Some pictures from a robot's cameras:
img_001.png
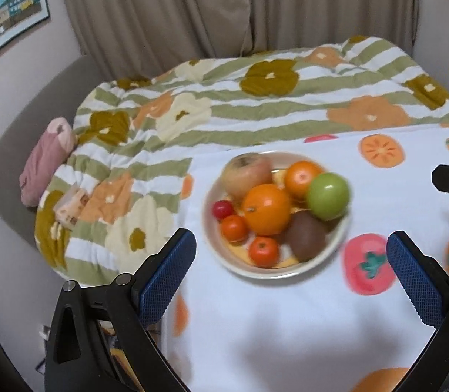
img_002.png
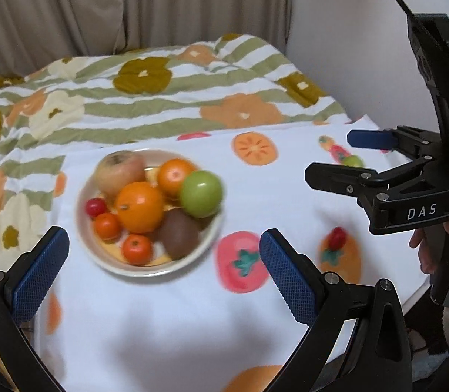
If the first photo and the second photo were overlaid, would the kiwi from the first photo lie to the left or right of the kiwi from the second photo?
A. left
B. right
B
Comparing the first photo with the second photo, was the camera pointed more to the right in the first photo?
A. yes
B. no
B
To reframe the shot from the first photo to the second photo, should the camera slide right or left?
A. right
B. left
A
